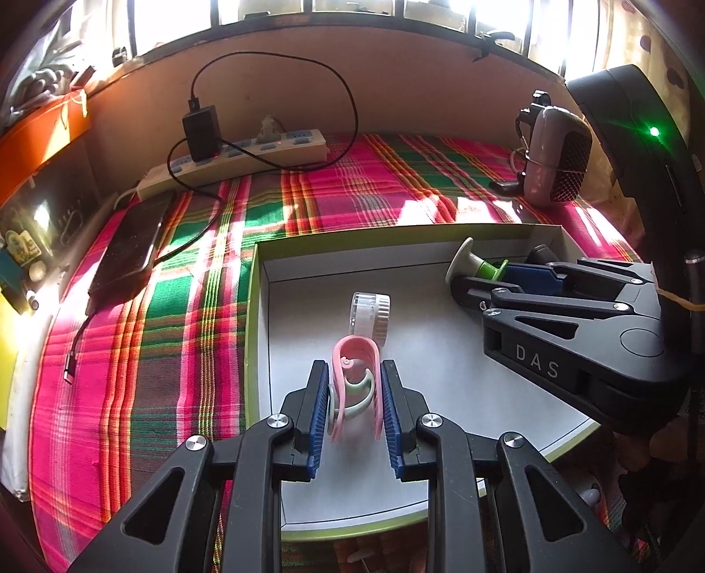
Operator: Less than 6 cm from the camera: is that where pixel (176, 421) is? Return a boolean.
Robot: False
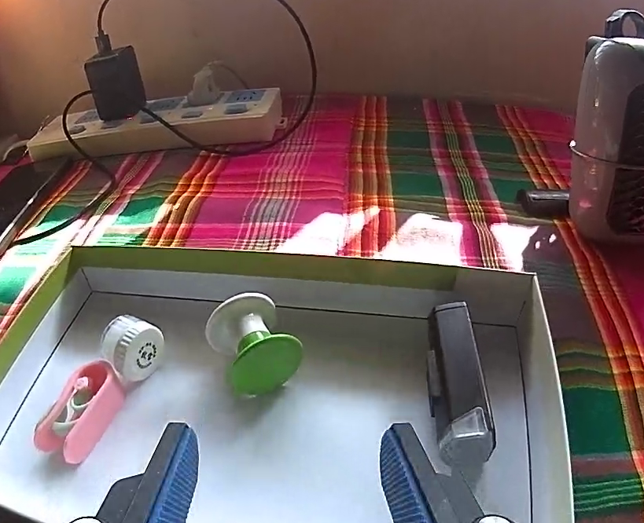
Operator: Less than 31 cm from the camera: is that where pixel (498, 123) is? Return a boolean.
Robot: False
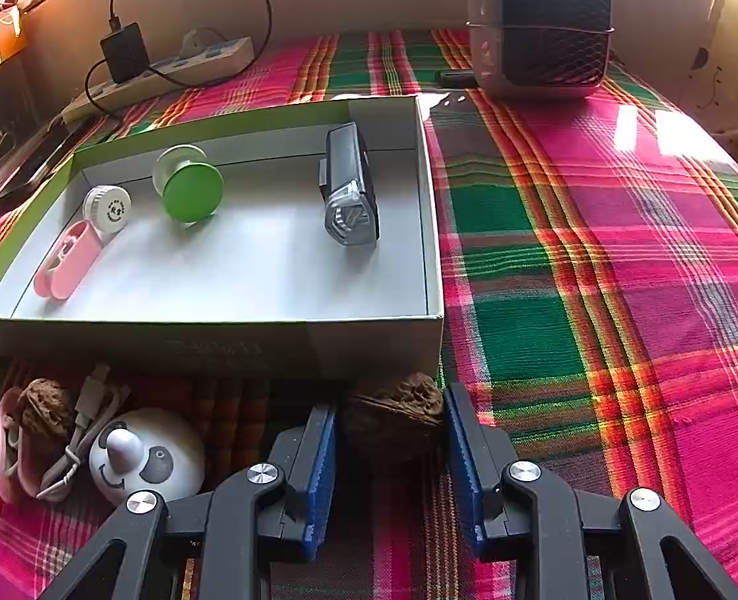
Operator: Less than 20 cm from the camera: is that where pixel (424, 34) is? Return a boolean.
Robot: False
